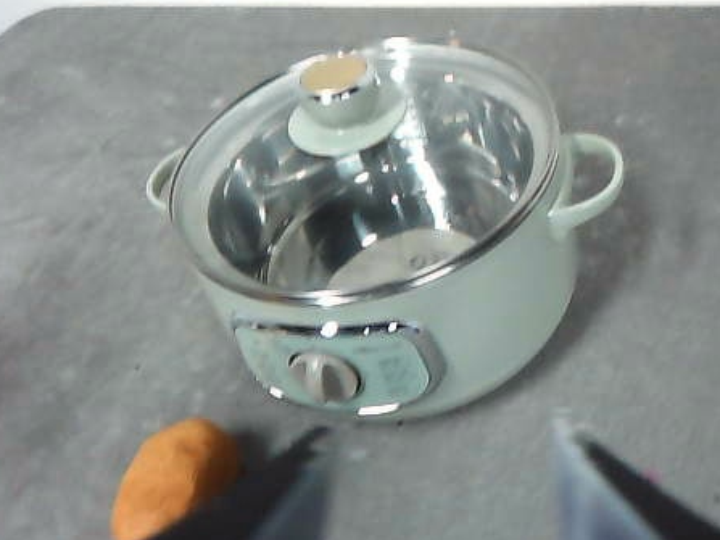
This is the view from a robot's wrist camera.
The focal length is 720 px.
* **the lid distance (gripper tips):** 43.9 centimetres
